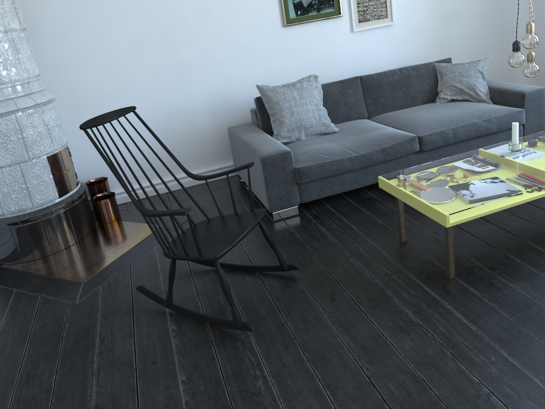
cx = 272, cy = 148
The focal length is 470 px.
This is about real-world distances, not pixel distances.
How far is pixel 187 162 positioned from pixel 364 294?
2.25 metres

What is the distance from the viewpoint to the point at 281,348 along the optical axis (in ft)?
6.68

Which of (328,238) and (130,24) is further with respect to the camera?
(130,24)

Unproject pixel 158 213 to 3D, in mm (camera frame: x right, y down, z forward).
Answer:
(-521, 297, 2150)

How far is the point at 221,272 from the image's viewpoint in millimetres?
2135

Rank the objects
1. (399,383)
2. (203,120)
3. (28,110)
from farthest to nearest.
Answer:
1. (203,120)
2. (28,110)
3. (399,383)

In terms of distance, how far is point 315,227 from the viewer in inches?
120

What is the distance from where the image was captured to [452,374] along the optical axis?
1761mm

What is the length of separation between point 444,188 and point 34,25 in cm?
990

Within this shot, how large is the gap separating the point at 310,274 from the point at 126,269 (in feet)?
3.85

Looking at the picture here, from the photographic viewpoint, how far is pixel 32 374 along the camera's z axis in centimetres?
212

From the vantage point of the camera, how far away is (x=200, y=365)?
2011mm

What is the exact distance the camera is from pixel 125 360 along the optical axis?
2.11 meters

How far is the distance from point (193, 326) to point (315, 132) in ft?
5.99

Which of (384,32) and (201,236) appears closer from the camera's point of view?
(201,236)

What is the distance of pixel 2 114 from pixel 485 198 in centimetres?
1001

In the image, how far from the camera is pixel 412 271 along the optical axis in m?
2.43

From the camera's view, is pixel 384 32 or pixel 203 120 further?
pixel 384 32

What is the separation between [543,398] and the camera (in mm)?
1608

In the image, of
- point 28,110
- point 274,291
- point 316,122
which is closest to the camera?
point 274,291

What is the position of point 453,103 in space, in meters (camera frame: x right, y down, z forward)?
(1.55, -0.38, 4.01)

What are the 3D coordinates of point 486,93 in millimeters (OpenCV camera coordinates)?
(1801, -464, 3951)

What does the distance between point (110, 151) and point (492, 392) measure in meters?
1.96
